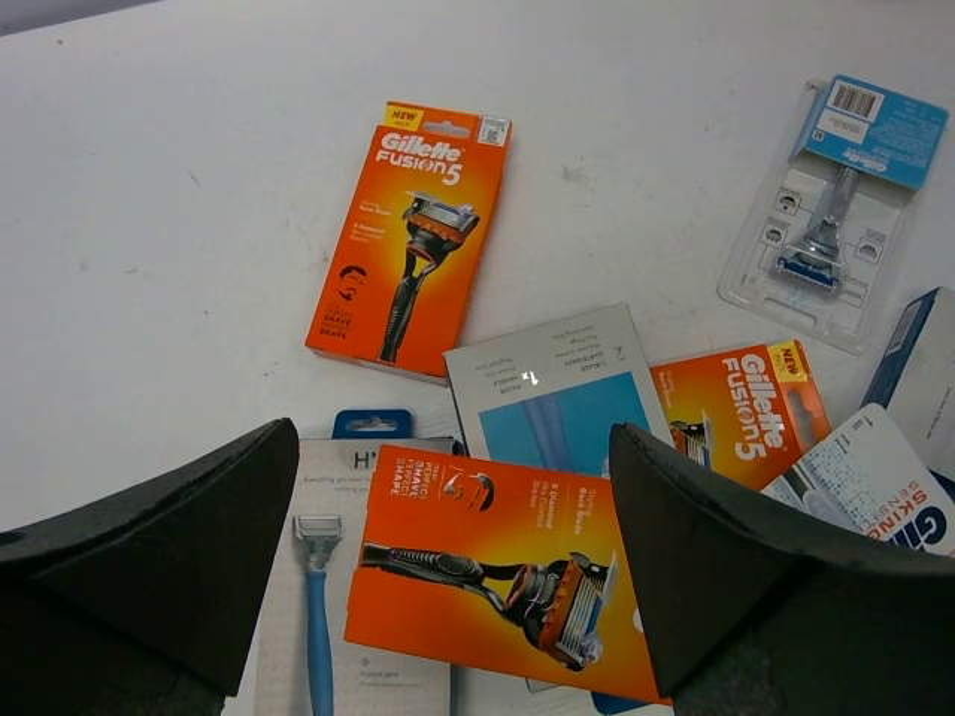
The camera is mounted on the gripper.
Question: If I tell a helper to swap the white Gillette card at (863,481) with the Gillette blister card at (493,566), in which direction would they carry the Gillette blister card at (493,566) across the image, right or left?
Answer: right

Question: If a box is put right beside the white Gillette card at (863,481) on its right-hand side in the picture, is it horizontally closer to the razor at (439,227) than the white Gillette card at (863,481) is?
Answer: no

